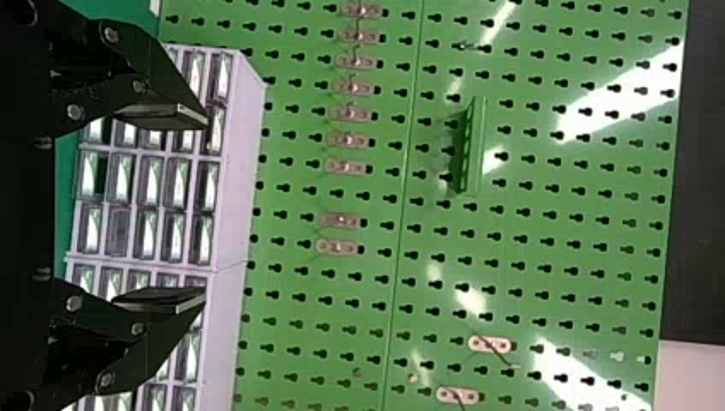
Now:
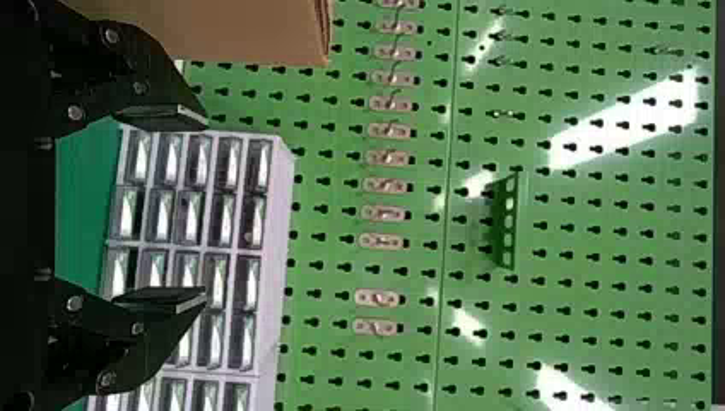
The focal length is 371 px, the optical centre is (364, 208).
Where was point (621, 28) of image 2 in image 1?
out of view
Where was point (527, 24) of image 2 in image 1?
out of view
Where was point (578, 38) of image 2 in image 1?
out of view
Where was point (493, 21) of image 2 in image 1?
out of view
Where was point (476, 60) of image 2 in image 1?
out of view
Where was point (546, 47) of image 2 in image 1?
out of view
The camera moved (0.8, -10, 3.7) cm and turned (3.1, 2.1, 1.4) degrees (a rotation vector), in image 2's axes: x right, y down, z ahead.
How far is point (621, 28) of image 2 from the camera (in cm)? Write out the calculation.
Match in image 1: out of view, so can't triangulate
Depth by eye ≈ 77.1 cm
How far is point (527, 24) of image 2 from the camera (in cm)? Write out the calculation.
Match in image 1: out of view, so can't triangulate
Depth by eye ≈ 77.2 cm
